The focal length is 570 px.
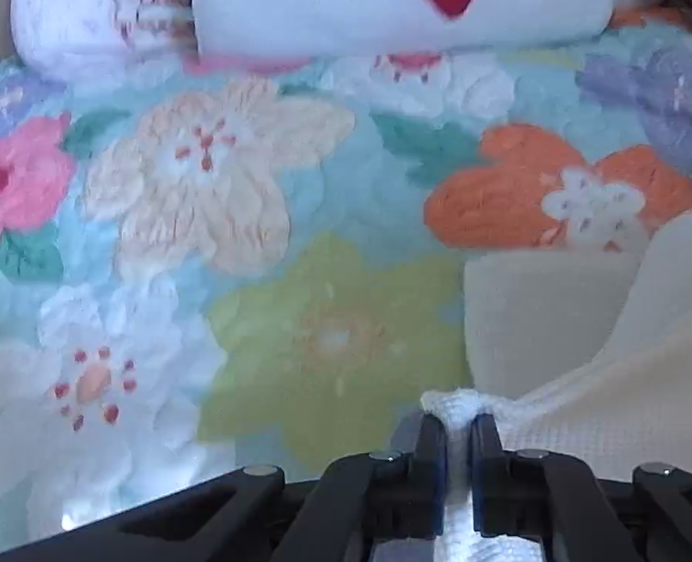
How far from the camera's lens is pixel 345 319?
0.255m

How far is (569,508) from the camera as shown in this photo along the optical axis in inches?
2.96

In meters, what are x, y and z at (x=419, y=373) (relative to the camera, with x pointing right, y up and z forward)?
(0.029, -0.038, 0.229)

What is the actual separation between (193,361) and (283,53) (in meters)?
0.253

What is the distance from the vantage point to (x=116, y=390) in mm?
241

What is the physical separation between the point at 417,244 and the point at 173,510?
0.208 meters

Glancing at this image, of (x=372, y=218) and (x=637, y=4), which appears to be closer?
(x=372, y=218)

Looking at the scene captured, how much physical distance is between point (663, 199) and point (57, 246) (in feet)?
1.127

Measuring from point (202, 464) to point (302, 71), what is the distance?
28.4 cm

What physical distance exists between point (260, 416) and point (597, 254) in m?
0.163

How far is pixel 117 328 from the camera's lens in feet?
0.875

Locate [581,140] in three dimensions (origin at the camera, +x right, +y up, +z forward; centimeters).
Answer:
(13.5, 8.3, 30.6)

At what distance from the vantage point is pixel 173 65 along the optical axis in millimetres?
428

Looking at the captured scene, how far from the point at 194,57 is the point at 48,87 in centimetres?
15.6

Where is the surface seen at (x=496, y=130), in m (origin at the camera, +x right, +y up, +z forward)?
(0.087, 0.090, 0.321)

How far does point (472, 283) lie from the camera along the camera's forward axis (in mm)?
240

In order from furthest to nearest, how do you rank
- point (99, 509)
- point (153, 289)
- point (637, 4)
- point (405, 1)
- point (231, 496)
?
point (637, 4)
point (405, 1)
point (153, 289)
point (99, 509)
point (231, 496)

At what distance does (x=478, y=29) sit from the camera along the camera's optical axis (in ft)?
1.237

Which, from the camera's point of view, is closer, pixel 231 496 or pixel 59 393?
pixel 231 496

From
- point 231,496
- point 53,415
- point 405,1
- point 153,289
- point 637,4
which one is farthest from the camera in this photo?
point 637,4

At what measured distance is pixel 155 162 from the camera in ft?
1.092

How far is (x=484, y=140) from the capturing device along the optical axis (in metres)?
0.314

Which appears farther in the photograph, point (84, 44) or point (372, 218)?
point (84, 44)
